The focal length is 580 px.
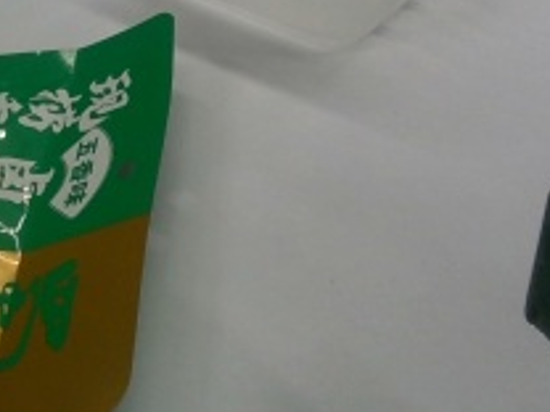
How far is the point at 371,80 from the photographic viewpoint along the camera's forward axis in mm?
248

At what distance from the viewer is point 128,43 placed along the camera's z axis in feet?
0.756

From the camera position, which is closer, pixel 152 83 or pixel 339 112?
pixel 152 83

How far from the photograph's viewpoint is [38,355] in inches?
6.21

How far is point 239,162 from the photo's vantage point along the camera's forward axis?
0.222 metres

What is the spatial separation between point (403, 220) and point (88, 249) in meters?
0.105

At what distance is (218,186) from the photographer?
0.215m

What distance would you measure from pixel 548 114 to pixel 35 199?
0.194 meters

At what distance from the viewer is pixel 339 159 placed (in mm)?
220

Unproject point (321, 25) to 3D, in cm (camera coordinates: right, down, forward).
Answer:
(2.0, -7.9, 25.3)

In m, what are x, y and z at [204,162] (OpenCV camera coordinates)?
(-0.028, -0.017, 0.223)

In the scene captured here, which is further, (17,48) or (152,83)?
(17,48)

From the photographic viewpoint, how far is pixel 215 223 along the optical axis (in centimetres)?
20.4

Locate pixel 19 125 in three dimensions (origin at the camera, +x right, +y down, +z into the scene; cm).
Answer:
(-10.2, -3.2, 21.7)

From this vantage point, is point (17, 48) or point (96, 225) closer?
point (96, 225)

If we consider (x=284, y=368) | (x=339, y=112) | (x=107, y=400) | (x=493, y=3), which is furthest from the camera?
(x=493, y=3)

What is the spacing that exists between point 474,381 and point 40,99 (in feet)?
0.609

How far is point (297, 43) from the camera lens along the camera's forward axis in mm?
267

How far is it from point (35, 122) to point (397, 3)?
0.550ft

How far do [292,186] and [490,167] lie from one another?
70mm

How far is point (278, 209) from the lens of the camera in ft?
0.678

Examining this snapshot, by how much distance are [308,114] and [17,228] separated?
4.78 inches

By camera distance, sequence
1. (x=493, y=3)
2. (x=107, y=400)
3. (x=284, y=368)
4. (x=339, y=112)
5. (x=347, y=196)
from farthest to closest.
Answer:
1. (x=493, y=3)
2. (x=339, y=112)
3. (x=347, y=196)
4. (x=284, y=368)
5. (x=107, y=400)
